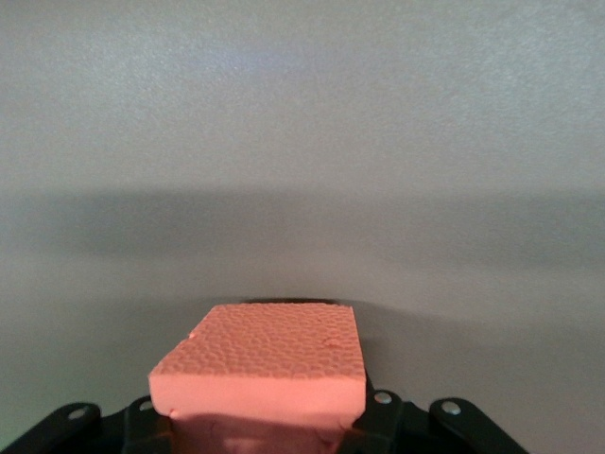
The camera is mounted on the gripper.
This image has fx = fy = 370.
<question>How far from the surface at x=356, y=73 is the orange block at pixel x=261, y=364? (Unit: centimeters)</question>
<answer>approximately 11.3 cm</answer>
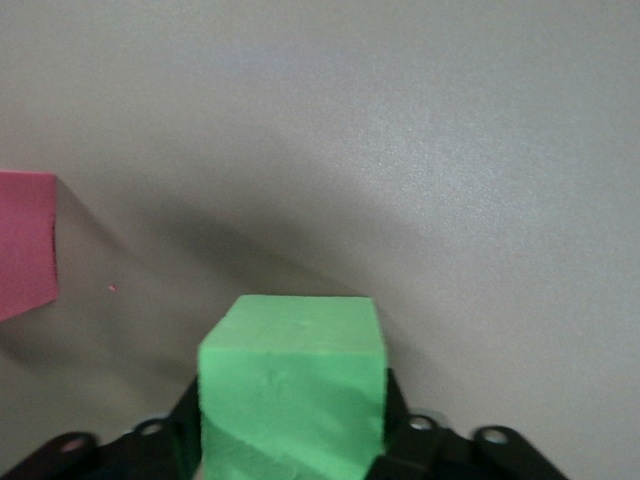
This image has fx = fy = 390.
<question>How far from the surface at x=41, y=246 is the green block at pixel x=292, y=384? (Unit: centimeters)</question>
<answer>approximately 13.4 cm</answer>
